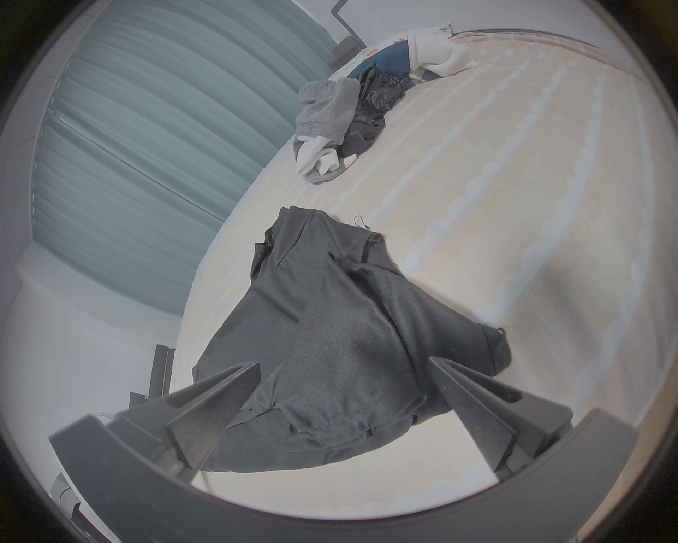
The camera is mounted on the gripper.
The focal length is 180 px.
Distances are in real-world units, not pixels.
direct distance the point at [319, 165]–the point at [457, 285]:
31 cm
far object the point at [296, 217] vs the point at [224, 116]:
the point at [224, 116]
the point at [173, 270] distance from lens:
156 cm
